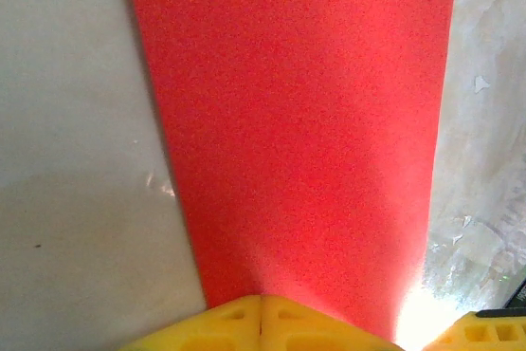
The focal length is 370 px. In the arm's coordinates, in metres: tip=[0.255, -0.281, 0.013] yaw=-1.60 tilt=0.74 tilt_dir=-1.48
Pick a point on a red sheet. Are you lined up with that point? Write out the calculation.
Red sheet: pixel (296, 60)
Going straight down, the gripper lands at: (258, 312)
Gap right in the picture ~ 0.008 m
Gap up in the picture ~ 0.061 m
Picture right, in the arm's axes = (cos(yaw), sin(yaw)) = (cos(-1.60), sin(-1.60)) = (-0.029, -1.000)
Picture up, in the arm's axes = (-sin(yaw), cos(yaw)) = (1.000, -0.029)
Move = gap right * picture right + gap up * picture up = 0.008 * (-0.029, -1.000) + 0.061 * (1.000, -0.029) = (0.061, -0.010) m
Goal = tip + move = (0.255, -0.281) + (0.061, -0.010) = (0.316, -0.291) m
Distance to move = sqrt(0.061**2 + (-0.010)**2) = 0.062 m
Lined up (within 0.02 m)? 0.062 >= 0.02, so no
